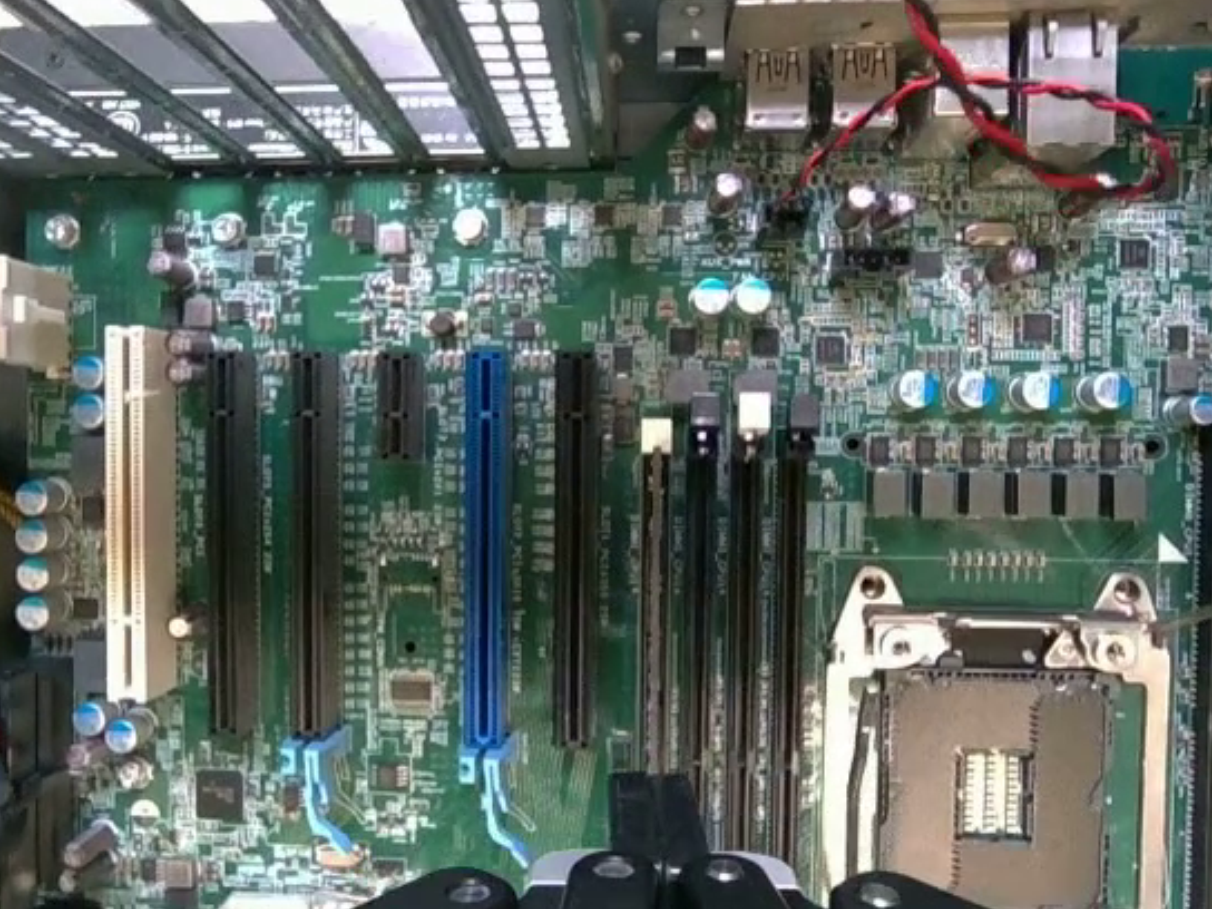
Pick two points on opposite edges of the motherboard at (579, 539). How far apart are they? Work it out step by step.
Actual size ≈ 27.1 cm
Edge pixels: (24, 548), (1200, 530)
Apparent size = √((1200 − 24)² + (548 − 530)²) = 1176 px
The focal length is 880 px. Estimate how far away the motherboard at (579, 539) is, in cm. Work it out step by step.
Depth = focal length × actual size ÷ apparent size = 880 × 27.1 ÷ 1176 = 20.3 cm
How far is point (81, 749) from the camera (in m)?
0.20
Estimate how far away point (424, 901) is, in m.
0.10
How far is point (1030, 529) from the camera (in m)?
0.20
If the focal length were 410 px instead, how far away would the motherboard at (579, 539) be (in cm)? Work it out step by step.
Depth = focal length × actual size ÷ apparent size = 410 × 27.1 ÷ 1176 = 9.4 cm
